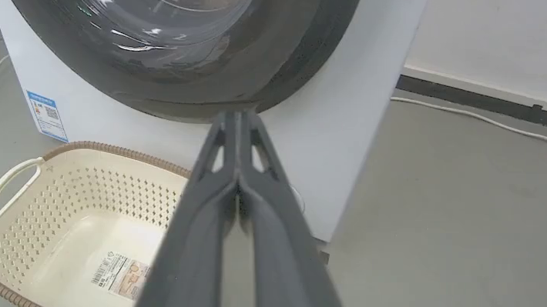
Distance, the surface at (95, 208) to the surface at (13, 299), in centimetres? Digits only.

25.4

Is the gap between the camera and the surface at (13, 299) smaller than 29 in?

yes

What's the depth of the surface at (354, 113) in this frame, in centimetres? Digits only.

45.7

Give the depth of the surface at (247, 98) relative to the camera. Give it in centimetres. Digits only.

42.8

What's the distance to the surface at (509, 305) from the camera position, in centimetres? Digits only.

65.4

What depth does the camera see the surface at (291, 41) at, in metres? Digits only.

0.362

